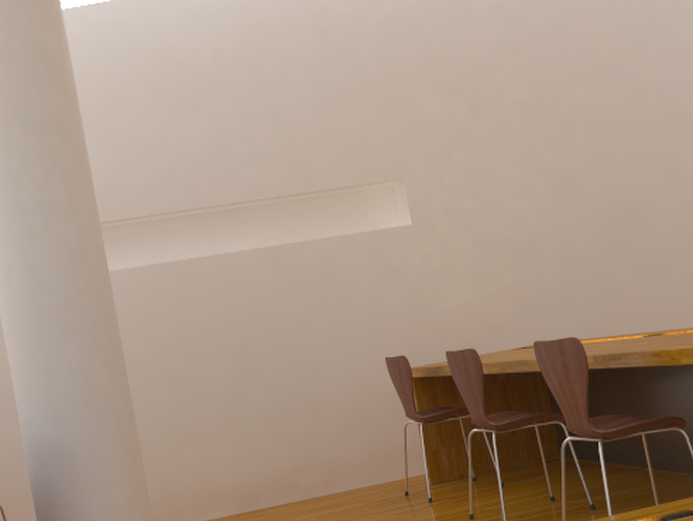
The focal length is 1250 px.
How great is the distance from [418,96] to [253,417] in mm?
2018

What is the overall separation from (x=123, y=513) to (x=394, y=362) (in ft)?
5.56

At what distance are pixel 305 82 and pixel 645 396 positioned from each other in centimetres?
267

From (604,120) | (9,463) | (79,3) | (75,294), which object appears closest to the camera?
(75,294)

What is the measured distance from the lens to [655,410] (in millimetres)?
5378

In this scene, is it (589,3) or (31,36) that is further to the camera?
(589,3)

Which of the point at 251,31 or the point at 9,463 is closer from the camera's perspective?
the point at 9,463

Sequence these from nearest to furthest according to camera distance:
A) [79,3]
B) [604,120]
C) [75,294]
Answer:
[75,294]
[79,3]
[604,120]

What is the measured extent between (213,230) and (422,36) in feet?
5.29

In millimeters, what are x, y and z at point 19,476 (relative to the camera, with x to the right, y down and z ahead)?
(-1670, 1104, 6410)

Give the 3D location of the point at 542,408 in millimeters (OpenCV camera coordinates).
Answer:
(1033, 780, 6525)

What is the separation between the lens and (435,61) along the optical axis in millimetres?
7141

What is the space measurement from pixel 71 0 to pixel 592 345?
350 cm

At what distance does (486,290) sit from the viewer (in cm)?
707

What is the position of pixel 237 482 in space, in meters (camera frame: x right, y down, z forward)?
(-0.58, 1.18, 6.65)

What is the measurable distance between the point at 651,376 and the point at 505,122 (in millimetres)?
2276

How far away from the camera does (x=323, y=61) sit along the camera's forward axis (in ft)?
23.0

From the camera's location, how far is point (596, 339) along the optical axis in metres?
5.65

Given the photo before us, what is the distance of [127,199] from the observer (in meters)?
6.68

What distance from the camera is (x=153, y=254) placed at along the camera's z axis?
6893 mm

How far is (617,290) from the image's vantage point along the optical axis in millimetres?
7249

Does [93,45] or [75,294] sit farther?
[93,45]

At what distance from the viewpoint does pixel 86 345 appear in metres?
4.70
